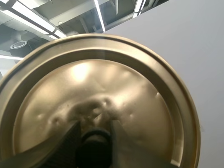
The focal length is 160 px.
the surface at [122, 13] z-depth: 3757 millimetres
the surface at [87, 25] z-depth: 3571 millimetres
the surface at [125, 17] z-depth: 3840 millimetres
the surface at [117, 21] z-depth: 3818 millimetres
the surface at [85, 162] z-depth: 113 millimetres
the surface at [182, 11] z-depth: 499 millimetres
